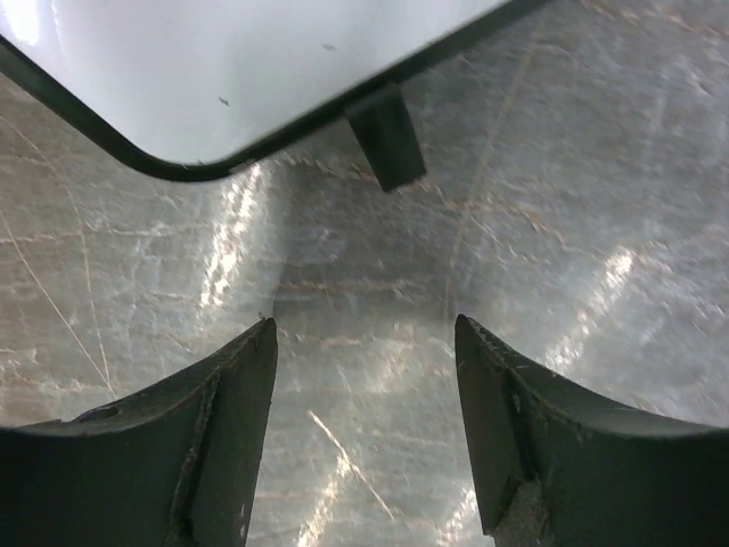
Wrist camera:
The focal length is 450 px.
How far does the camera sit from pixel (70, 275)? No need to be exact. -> 15 centimetres
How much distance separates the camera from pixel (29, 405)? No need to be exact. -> 17 centimetres
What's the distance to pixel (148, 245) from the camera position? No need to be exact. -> 14 centimetres
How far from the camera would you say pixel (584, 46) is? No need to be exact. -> 12 centimetres
